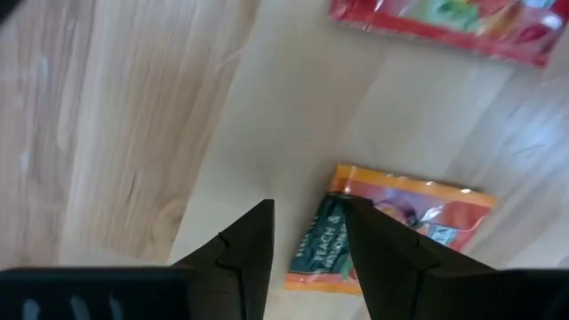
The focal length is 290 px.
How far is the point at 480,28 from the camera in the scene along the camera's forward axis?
0.302ft

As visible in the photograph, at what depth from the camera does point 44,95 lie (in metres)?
0.097

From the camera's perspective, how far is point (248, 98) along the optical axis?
100 mm

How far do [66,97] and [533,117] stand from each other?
17.0 centimetres

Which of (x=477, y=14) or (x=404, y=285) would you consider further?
(x=477, y=14)

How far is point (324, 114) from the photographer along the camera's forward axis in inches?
4.11

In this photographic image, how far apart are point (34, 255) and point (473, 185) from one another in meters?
0.195

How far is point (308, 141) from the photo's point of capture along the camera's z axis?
0.357 ft

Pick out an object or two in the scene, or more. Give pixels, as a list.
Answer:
- orange peach tea packet (401,218)

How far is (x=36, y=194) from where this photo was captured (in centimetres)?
11.4

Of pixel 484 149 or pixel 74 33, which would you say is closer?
pixel 74 33

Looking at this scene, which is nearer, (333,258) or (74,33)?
(74,33)

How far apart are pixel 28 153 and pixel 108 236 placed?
1.76 inches

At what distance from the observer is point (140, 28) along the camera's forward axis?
3.50 inches

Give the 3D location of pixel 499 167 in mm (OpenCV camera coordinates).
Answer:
(88, 2, 118)

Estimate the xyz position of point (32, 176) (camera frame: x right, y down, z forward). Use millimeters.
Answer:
(-98, 5, 110)

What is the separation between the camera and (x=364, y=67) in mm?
97

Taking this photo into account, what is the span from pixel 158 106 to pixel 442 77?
0.326 ft
